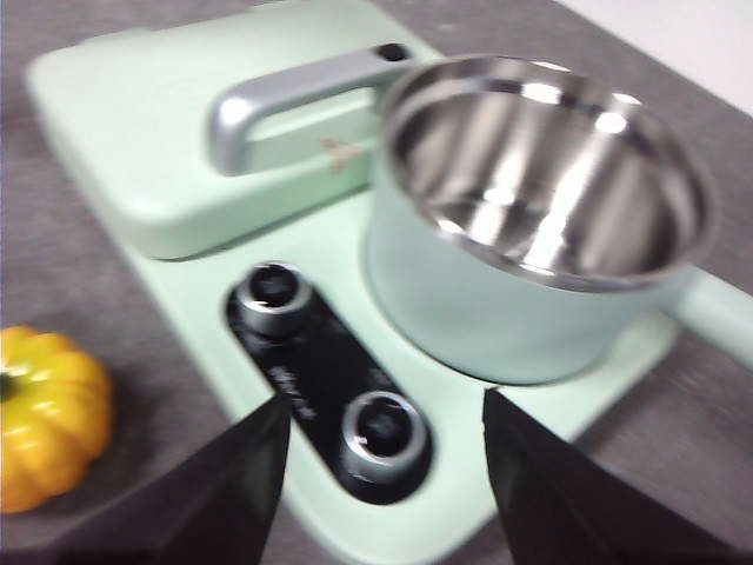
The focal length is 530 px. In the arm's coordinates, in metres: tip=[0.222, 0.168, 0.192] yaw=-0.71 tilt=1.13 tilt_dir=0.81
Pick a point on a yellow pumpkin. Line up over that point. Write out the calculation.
Yellow pumpkin: pixel (55, 406)
Where the gripper would land: (348, 558)
Error right in the image ≈ -0.133 m
Error up in the image ≈ 0.056 m
Image right, in the arm's axes = (cos(yaw), sin(yaw)) = (cos(-0.71), sin(-0.71)) = (0.758, -0.652)
Image up, in the arm's axes = (-sin(yaw), cos(yaw)) = (0.652, 0.758)
Move = error right * image right + error up * image up = -0.133 * (0.758, -0.652) + 0.056 * (0.652, 0.758) = (-0.064, 0.129) m
New position = tip + move = (0.222, 0.168) + (-0.064, 0.129) = (0.158, 0.297) m
Distance to move = sqrt((-0.064)^2 + 0.129^2) = 0.144 m
Already lined up (within 0.02 m)? 0.144 >= 0.02, so no
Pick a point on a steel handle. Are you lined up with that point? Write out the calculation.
Steel handle: pixel (267, 94)
Where the gripper would land: (348, 558)
Error right in the image ≈ -0.058 m
Error up in the image ≈ 0.185 m
Image right, in the arm's axes = (cos(yaw), sin(yaw)) = (cos(-0.71), sin(-0.71)) = (0.758, -0.652)
Image up, in the arm's axes = (-sin(yaw), cos(yaw)) = (0.652, 0.758)
Move = error right * image right + error up * image up = -0.058 * (0.758, -0.652) + 0.185 * (0.652, 0.758) = (0.077, 0.178) m
New position = tip + move = (0.222, 0.168) + (0.077, 0.178) = (0.299, 0.346) m
Distance to move = sqrt(0.077^2 + 0.178^2) = 0.194 m
Lined up (within 0.02 m)? 0.194 >= 0.02, so no
